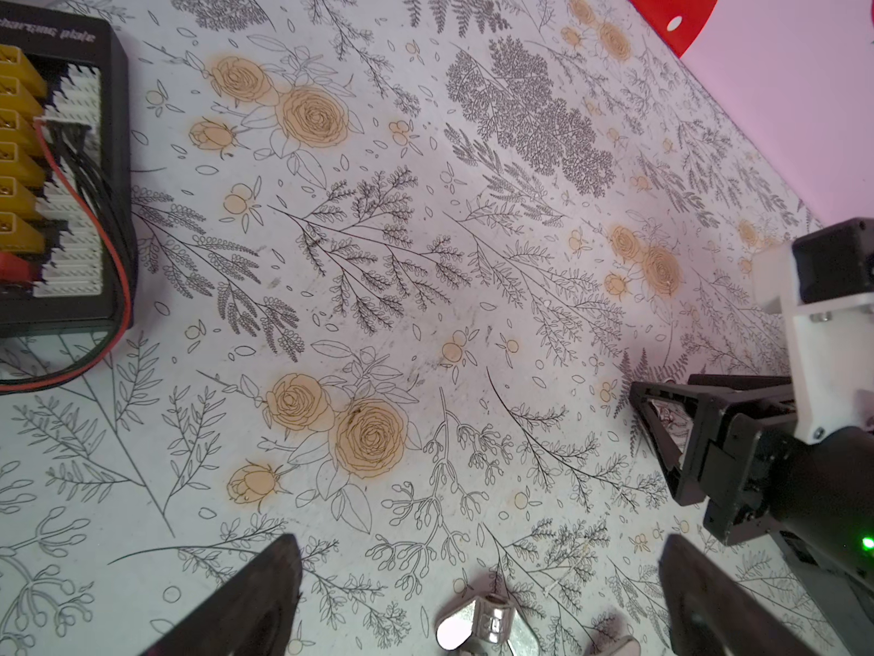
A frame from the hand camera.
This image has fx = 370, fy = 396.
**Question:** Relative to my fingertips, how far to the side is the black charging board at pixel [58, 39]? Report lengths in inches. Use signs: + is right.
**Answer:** -7.5

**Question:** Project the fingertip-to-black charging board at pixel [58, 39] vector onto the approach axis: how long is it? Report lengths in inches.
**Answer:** 5.9

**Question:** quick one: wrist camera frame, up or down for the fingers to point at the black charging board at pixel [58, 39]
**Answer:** up

